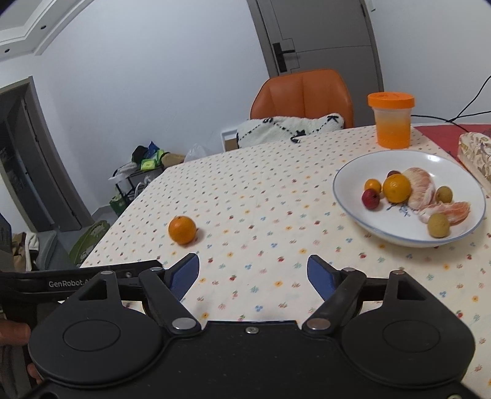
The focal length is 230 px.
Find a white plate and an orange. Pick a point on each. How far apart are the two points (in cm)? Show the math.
White plate: pixel (398, 225), depth: about 22.5 cm
Orange: pixel (181, 226), depth: about 30.0 cm
Gap in the image plane: about 26.4 cm
Depth gap = 30.0 - 22.5 = 7.5 cm
Straight-line distance = sqrt(gap in the image plane^2 + depth gap^2) = sqrt(26.4^2 + 7.5^2) = 27.4 cm
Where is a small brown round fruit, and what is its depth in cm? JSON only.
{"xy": [438, 225], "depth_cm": 17.8}
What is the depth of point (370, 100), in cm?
37.5
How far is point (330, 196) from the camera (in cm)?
31.7
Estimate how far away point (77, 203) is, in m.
2.139
